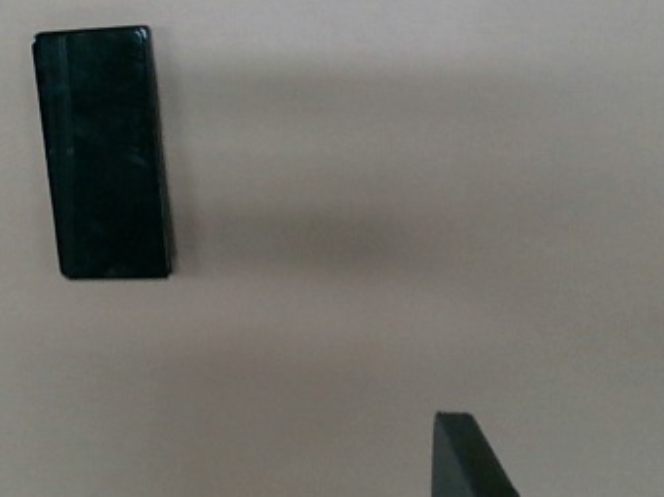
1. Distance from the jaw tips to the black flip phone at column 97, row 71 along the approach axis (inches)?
Around 11.9 inches
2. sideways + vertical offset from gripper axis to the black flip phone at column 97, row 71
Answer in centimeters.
8.7 centimeters left and 7.6 centimeters up
